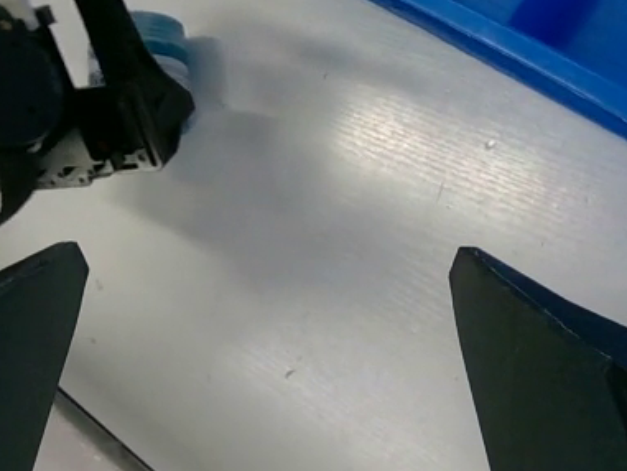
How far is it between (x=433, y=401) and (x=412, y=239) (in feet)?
0.280

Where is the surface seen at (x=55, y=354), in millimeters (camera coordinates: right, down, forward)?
(-54, 25, 134)

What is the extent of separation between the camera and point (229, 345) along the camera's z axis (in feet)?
1.346

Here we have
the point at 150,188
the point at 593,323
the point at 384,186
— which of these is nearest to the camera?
the point at 593,323

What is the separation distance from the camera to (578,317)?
0.102 m

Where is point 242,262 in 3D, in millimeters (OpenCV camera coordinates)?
(-45, 17, 408)

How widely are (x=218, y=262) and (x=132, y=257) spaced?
73mm

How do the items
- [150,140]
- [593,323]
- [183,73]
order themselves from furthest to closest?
[183,73] → [150,140] → [593,323]

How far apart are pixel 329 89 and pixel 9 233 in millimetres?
297

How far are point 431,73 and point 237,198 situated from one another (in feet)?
0.471

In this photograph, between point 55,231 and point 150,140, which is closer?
point 150,140

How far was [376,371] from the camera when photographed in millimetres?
366

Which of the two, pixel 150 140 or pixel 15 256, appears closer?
pixel 150 140

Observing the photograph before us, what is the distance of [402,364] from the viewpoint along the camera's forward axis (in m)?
0.359

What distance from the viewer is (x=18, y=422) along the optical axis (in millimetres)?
118

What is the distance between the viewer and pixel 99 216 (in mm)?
466

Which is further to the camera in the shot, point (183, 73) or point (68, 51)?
point (68, 51)

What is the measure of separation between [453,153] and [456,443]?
151mm

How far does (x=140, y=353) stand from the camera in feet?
1.455

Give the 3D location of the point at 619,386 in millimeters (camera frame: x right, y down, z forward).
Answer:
(35, 17, 77)

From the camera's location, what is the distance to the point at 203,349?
1.378ft

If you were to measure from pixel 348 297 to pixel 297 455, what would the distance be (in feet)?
0.320

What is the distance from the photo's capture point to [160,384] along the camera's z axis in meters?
0.435
